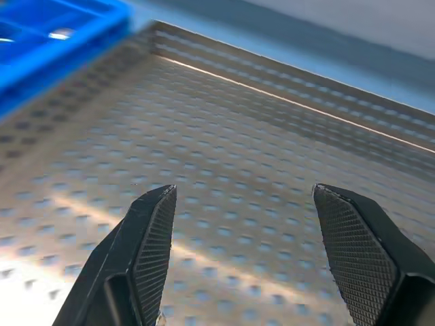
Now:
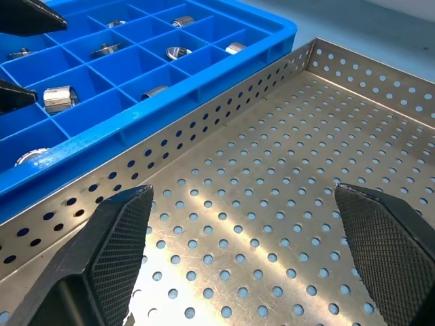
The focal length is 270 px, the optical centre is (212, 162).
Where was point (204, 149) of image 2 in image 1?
[50, 152]
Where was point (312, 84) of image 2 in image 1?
[161, 67]
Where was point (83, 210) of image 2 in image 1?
out of view
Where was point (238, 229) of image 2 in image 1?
hidden
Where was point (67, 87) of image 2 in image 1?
out of view
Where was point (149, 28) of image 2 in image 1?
out of view
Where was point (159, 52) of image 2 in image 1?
out of view
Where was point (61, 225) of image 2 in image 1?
out of view
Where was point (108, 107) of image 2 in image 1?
out of view
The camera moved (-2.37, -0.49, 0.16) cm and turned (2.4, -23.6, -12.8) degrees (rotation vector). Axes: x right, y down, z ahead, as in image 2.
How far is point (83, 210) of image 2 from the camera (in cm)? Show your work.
Match in image 1: out of view, so can't triangulate
Depth: about 19.8 cm
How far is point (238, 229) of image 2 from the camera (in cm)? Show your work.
Match in image 1: hidden, so can't triangulate
Depth: about 20.8 cm
